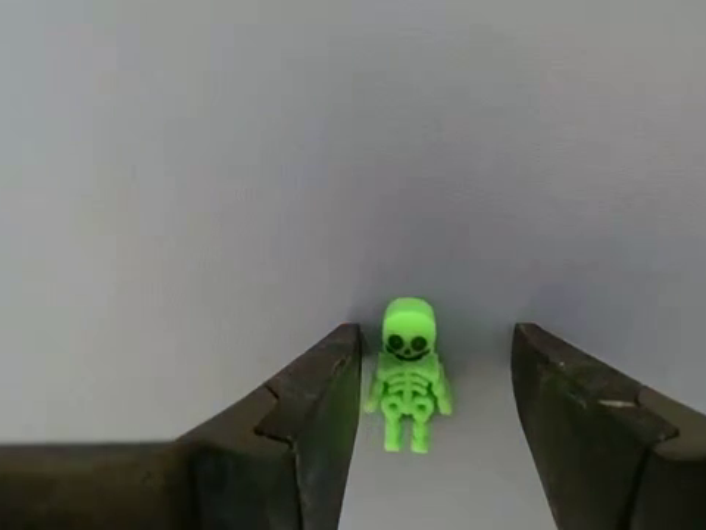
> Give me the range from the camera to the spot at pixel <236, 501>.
4 cm
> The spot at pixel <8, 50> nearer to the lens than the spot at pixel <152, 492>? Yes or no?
No
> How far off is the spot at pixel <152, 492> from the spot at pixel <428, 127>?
7 cm
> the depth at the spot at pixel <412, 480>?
12 cm
